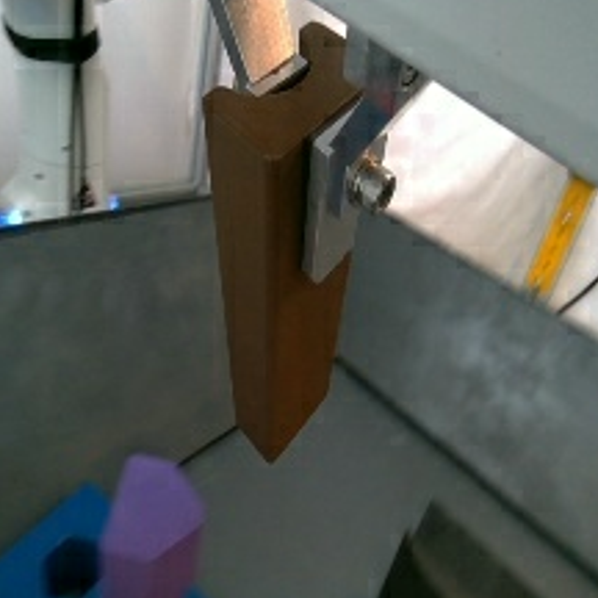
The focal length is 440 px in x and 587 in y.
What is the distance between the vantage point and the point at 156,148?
1.02 meters

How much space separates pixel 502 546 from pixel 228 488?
317mm

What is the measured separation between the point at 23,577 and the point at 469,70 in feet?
1.15

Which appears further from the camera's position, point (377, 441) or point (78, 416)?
point (377, 441)

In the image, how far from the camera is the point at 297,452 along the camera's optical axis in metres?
0.52

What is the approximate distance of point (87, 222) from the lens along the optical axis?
420mm

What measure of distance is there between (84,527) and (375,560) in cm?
28.0

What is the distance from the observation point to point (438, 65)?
0.327 ft

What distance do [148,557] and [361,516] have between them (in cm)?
31.2

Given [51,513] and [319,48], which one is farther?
[51,513]

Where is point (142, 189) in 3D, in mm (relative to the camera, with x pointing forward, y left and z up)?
(983, 361, 189)

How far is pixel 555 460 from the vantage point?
21.60 inches

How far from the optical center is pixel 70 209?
1.826 feet

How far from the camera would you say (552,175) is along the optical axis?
0.66m

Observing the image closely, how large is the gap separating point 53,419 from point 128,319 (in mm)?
102

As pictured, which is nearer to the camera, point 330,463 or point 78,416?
point 78,416

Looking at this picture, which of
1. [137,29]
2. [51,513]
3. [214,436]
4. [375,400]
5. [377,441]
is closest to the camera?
[51,513]

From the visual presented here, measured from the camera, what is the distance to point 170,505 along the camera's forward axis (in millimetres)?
239

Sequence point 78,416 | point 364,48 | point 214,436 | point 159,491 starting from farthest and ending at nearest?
1. point 214,436
2. point 78,416
3. point 159,491
4. point 364,48

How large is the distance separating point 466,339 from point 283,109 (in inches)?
21.60

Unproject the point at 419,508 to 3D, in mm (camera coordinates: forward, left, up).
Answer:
(509, -140, -183)

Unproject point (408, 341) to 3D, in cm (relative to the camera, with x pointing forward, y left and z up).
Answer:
(64.9, -16.0, -4.8)

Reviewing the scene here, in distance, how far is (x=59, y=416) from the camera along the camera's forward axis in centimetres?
37.0
